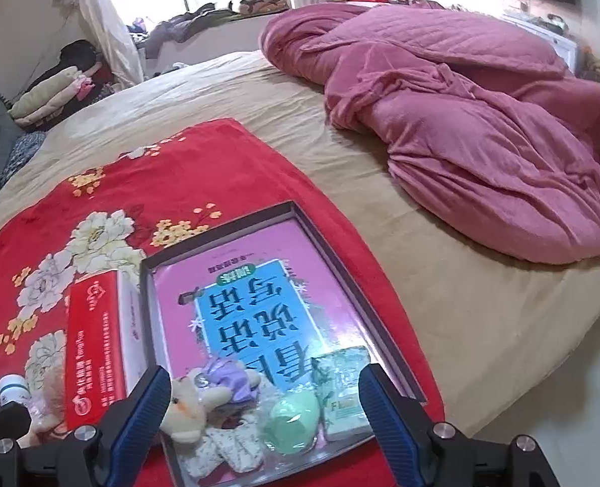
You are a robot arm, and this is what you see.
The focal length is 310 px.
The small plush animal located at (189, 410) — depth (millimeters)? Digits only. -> 204
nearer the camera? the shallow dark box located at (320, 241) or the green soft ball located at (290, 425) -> green soft ball
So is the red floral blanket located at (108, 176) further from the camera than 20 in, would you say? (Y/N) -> Y
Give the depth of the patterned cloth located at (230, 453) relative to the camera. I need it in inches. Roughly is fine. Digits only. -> 8
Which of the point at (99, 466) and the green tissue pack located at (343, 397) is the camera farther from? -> green tissue pack located at (343, 397)
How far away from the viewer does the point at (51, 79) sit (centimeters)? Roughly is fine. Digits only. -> 125
